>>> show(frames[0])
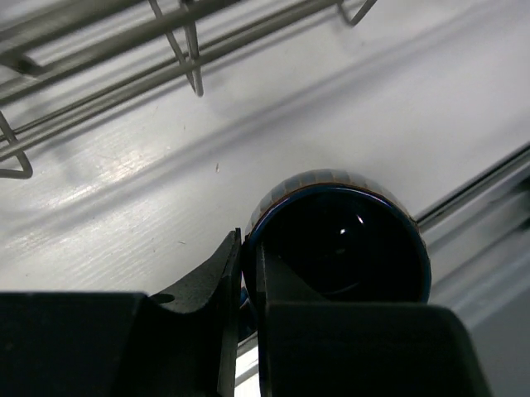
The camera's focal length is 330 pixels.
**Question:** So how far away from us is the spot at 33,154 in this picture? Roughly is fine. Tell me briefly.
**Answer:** Somewhere near 215 millimeters.

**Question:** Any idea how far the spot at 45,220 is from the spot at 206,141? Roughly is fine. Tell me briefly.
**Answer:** About 121 millimeters.

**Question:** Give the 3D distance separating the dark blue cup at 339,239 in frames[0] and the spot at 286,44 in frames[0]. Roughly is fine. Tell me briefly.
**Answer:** Just about 153 millimeters.

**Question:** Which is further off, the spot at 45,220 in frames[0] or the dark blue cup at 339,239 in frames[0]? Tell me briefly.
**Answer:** The more distant is the spot at 45,220 in frames[0].

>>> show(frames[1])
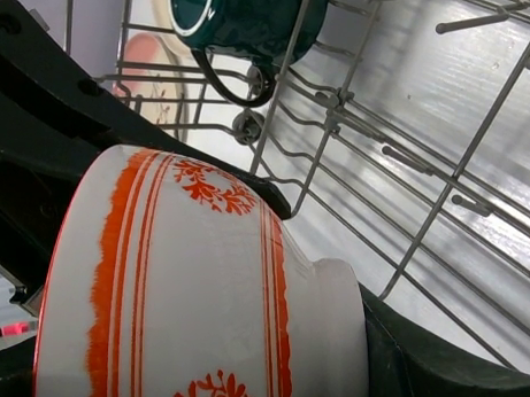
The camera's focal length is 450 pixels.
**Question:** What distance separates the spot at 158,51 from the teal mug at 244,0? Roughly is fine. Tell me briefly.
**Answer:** 345 millimeters

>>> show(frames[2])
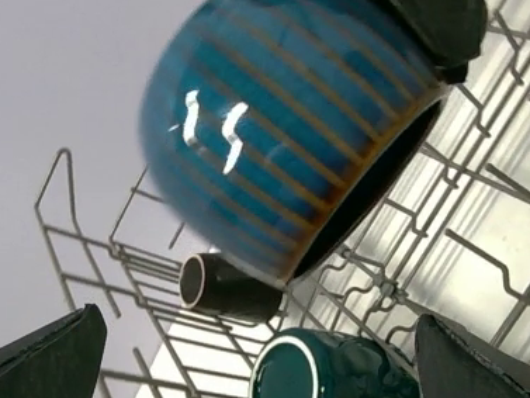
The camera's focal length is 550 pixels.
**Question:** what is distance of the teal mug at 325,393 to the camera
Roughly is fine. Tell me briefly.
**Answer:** It's 313 millimeters away.

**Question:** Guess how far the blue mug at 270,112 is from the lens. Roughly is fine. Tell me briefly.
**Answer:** It's 131 millimeters away.

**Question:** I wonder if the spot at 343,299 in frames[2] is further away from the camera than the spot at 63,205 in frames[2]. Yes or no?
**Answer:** No.

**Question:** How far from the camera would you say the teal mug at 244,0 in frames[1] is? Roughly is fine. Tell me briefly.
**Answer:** 293 millimeters from the camera.

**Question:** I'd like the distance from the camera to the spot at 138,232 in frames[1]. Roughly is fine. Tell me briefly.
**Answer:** About 93 millimeters.

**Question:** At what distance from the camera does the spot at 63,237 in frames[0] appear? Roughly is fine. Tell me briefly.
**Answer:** The depth is 218 millimeters.

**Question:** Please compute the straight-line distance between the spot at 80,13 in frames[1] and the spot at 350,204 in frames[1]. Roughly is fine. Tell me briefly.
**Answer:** Approximately 530 millimeters.

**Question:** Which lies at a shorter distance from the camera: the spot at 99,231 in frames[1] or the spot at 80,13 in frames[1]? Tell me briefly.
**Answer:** The spot at 99,231 in frames[1] is closer.

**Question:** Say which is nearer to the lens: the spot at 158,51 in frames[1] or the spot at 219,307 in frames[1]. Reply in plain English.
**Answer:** The spot at 219,307 in frames[1], by the look of it.

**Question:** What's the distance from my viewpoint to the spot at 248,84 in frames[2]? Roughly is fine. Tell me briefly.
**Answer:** I'd estimate 133 millimeters.

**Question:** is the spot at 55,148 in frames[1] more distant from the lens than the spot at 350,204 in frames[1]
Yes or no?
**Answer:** No.

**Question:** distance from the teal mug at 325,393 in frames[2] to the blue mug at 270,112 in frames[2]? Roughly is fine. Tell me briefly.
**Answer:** Around 229 millimeters.

